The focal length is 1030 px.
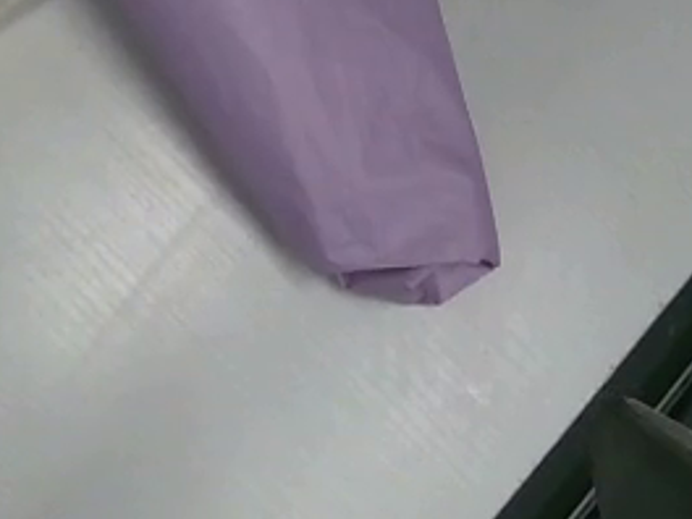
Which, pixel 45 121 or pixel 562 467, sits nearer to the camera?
pixel 45 121

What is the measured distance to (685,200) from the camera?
0.469 m

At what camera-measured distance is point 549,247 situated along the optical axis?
444mm

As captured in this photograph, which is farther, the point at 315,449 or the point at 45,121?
the point at 315,449

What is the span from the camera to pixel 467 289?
431 millimetres

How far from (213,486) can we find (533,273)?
161 mm

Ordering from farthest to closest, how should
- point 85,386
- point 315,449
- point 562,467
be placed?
point 562,467
point 315,449
point 85,386

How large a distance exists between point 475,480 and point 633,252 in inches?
4.85

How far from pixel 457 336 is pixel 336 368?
0.177 ft

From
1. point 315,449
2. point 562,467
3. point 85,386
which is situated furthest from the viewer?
point 562,467

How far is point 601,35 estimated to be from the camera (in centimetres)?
46.0

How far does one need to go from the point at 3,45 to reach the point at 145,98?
0.179 ft

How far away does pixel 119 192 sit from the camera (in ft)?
1.261

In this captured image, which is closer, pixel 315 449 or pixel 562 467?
pixel 315 449

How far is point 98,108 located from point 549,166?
7.51 inches

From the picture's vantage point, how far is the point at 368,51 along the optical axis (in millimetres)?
385

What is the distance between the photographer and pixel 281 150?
37.1 centimetres

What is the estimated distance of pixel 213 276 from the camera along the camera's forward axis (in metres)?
0.395

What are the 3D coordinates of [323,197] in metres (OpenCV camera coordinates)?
(-0.009, -0.022, 0.378)

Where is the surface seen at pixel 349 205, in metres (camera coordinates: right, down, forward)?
(0.001, -0.019, 0.382)

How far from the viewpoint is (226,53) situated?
359 mm

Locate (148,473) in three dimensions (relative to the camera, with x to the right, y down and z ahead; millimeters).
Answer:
(-75, 81, 382)
